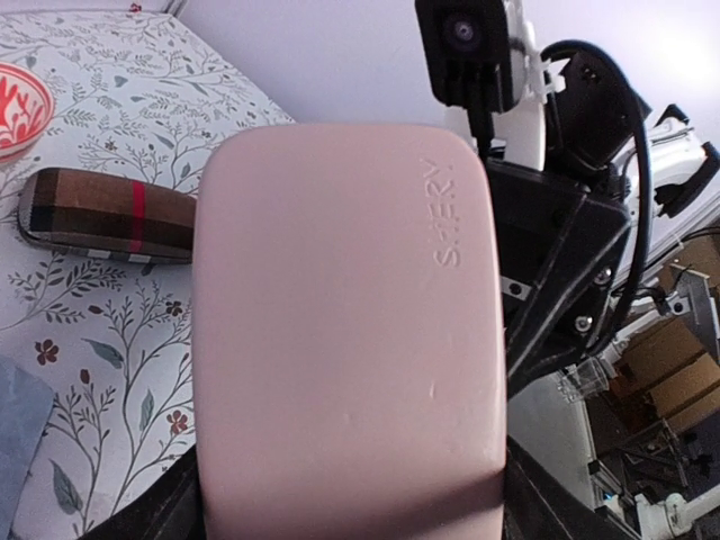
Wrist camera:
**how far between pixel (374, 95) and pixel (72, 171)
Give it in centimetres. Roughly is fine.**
51 cm

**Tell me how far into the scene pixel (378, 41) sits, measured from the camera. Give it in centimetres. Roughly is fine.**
57 cm

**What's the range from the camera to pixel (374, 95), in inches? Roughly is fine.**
24 in

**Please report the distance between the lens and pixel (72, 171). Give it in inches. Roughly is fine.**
9 in

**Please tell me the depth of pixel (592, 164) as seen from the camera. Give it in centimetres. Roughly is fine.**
18 cm

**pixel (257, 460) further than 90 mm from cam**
No

